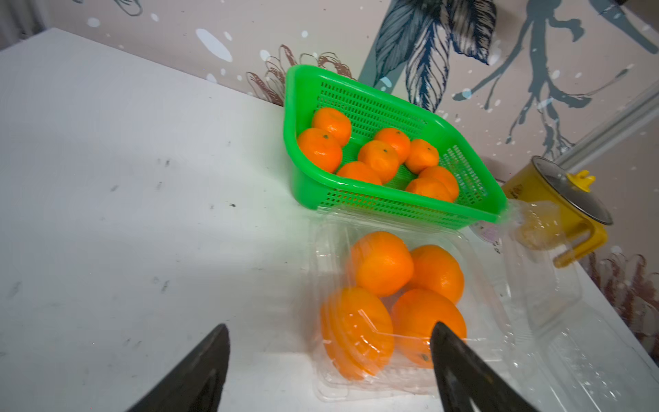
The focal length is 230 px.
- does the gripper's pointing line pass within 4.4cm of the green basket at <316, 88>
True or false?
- false
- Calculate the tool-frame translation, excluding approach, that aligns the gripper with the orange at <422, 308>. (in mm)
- 94mm right and 104mm down
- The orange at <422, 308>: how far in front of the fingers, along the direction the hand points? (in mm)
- 98mm
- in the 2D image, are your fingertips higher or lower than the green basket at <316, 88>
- lower
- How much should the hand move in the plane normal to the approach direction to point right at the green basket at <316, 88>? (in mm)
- 20mm left and 70mm up
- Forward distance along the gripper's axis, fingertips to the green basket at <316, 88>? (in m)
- 0.398m
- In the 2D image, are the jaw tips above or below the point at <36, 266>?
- below
